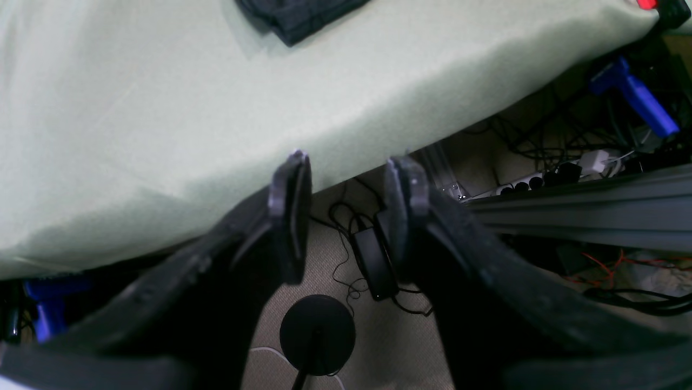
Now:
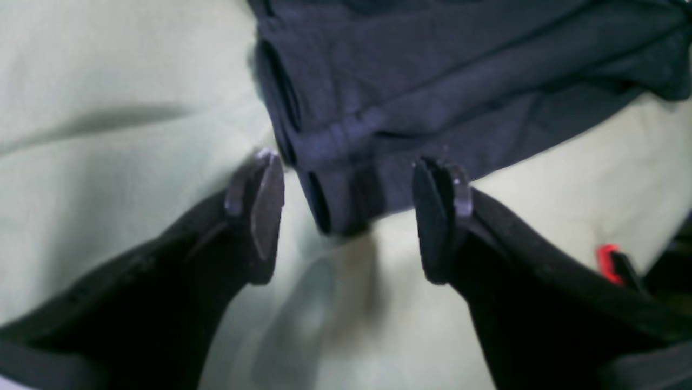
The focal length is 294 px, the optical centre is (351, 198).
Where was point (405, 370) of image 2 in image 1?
[313, 43]
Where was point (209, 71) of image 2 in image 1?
out of view
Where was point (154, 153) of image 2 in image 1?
out of view
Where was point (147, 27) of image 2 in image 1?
out of view
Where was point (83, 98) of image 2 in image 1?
out of view
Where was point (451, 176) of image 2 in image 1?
on the gripper
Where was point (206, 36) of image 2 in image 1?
out of view
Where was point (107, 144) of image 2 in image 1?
out of view
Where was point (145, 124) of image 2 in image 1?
out of view
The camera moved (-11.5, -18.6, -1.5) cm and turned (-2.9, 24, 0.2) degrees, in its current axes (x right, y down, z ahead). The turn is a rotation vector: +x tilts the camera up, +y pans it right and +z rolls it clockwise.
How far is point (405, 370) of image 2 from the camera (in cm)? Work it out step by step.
In image 1: (313, 43)
Lens distortion: small
Corrected for the turn = (313, 43) rotated by (2.9, -24, -0.2) degrees = (167, -4)
Parallax in y = -4 - 370 = -374 px
Pixels from centre = -4 - 198 = -202 px
Depth = (focal length * move down - pixels from centre * move ahead) / parallax = (294 * (-18.6) - (-202) * (-1.5)) / (-374) = (-5468.4 - 303) / (-374) = -5771.4 / (-374) = 15.4 cm
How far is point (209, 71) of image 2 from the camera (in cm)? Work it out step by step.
In image 1: out of view, so can't triangulate
Estimated depth ≈ 13.0 cm
